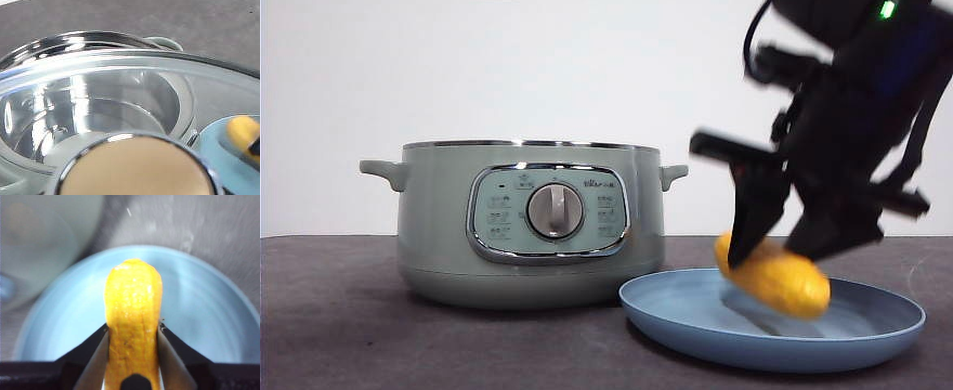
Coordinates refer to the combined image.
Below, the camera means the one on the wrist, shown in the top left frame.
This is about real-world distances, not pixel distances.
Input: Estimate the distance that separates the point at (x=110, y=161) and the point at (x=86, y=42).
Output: approximately 48.3 centimetres
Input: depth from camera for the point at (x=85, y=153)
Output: approximately 10.6 centimetres
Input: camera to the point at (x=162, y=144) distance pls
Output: approximately 10.7 centimetres
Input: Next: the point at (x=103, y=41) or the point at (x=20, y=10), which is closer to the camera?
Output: the point at (x=103, y=41)
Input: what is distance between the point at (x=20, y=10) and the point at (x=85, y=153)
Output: approximately 83.7 centimetres
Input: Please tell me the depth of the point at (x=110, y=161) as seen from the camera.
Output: approximately 10.3 centimetres
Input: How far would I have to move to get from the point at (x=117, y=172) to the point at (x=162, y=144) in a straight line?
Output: approximately 1.3 centimetres
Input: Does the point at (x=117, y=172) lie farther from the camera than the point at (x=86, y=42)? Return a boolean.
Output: false
